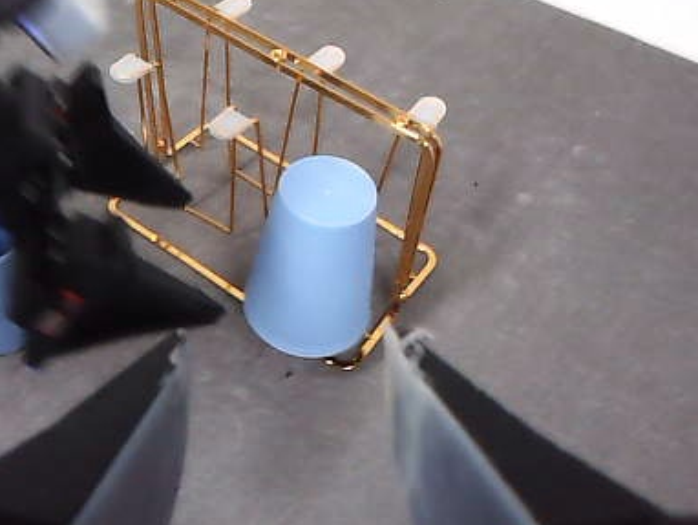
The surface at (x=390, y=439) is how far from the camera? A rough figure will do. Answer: 532 mm or so.
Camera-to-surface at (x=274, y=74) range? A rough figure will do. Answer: 726 mm or so.
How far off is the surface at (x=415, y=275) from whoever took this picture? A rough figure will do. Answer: Roughly 612 mm from the viewpoint.
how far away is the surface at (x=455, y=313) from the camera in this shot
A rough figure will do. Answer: About 597 mm.
